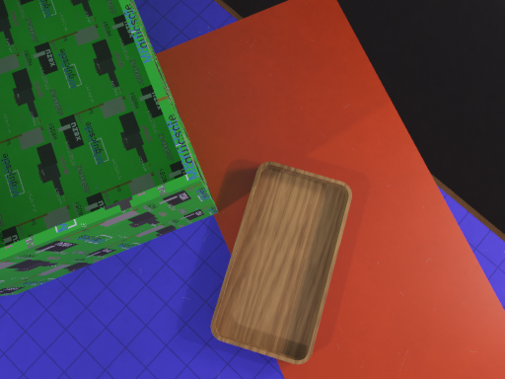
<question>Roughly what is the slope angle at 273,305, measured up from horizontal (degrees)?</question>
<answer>0</answer>
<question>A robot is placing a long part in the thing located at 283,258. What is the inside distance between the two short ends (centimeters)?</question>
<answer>15.9</answer>
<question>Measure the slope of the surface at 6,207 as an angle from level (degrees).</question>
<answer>0</answer>
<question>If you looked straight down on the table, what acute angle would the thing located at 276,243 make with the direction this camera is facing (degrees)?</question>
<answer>16</answer>
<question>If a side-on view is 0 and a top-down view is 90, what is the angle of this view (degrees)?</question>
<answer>79</answer>
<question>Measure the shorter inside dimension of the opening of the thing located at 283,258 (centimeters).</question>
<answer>8.4</answer>
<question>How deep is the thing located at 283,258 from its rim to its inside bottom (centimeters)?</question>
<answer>1.3</answer>
